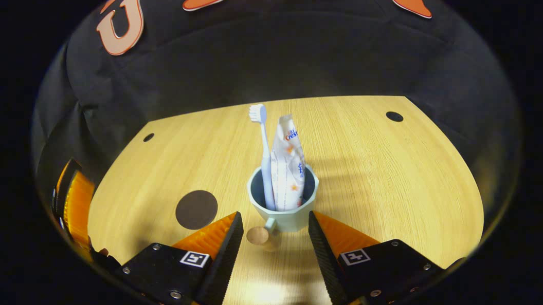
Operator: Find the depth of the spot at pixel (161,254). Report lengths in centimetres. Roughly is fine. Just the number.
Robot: 6
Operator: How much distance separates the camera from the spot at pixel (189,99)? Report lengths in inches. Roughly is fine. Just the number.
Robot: 22
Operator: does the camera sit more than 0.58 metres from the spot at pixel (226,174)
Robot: no
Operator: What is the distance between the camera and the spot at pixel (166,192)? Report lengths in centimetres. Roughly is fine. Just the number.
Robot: 31
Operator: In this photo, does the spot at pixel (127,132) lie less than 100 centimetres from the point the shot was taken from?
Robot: yes
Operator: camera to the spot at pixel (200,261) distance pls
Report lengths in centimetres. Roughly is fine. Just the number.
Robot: 6
